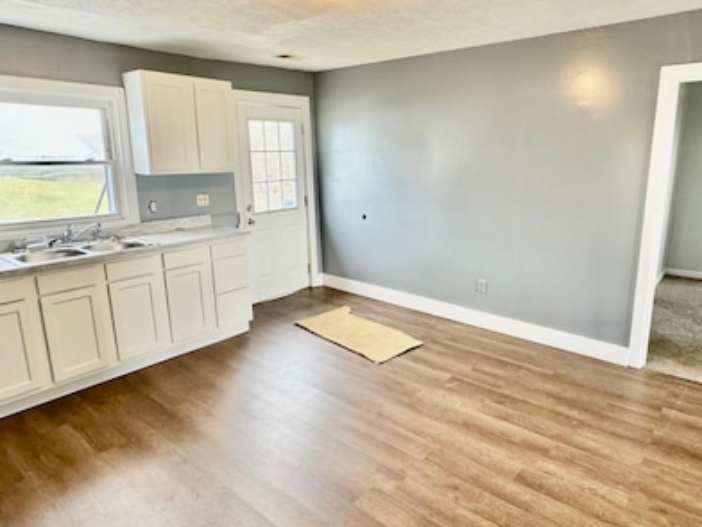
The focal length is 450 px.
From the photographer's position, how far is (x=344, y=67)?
15.6 feet

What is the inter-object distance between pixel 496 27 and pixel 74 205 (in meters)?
3.48

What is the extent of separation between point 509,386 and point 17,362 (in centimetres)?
317

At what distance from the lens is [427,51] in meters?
3.94

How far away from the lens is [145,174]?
3905mm

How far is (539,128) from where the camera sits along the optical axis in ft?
11.3

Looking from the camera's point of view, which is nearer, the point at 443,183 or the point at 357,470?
the point at 357,470

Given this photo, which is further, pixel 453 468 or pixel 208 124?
pixel 208 124

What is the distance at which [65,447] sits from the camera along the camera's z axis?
2744mm

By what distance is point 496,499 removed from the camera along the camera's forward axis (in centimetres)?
215

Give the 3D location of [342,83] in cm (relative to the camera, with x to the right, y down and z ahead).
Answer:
(-6, -196, 485)

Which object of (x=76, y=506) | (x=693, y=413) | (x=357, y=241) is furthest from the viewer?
(x=357, y=241)

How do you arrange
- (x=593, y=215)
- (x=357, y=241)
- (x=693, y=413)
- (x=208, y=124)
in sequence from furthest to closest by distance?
1. (x=357, y=241)
2. (x=208, y=124)
3. (x=593, y=215)
4. (x=693, y=413)

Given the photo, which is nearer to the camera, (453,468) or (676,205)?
(453,468)

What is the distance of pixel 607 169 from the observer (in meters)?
3.17

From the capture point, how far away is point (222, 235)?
3944 millimetres

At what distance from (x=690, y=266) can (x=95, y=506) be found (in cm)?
652

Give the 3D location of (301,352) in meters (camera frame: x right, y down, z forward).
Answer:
(-0.38, 0.72, 3.81)

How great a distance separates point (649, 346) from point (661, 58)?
2.24 metres

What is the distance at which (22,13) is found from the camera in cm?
293

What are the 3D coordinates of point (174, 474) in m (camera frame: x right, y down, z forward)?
(-0.89, 1.08, 2.46)

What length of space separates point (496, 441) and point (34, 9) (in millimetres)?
3750

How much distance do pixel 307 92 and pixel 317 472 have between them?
4.04 m
